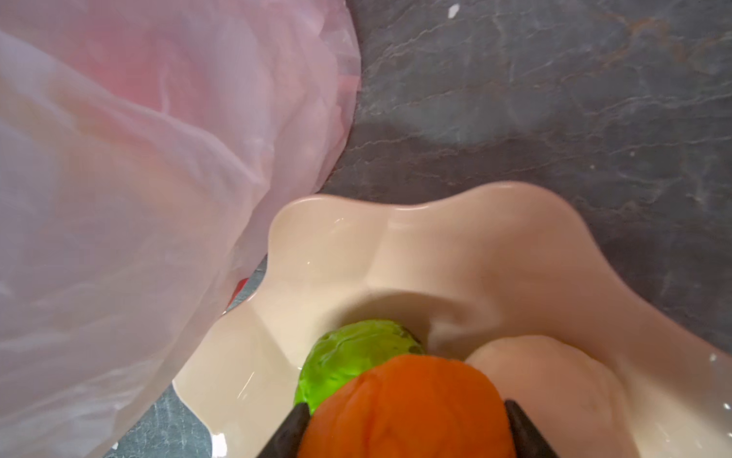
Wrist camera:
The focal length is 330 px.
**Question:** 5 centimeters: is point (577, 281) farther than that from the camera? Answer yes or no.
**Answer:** Yes.

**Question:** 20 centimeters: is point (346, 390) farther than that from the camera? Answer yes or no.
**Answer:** No.

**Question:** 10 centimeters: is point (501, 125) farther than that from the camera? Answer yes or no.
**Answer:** Yes.

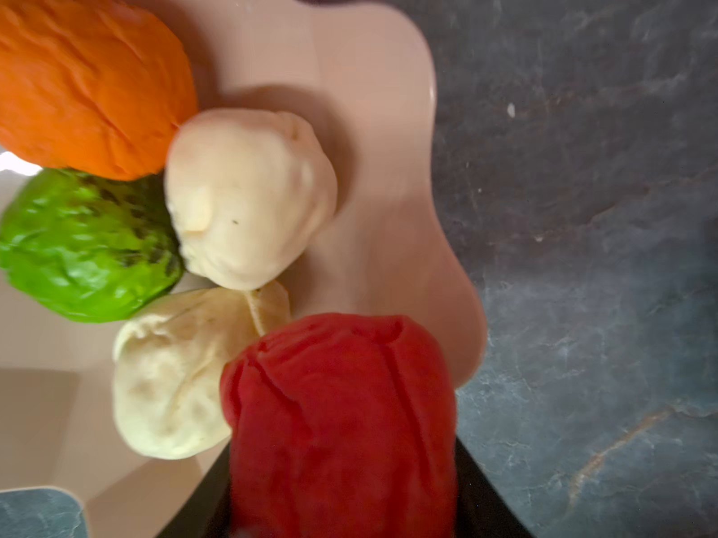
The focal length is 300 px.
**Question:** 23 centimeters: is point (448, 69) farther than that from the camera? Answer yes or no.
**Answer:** No.

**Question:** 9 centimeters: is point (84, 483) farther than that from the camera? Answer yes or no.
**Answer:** Yes.

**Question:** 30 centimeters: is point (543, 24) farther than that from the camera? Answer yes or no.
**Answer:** No.

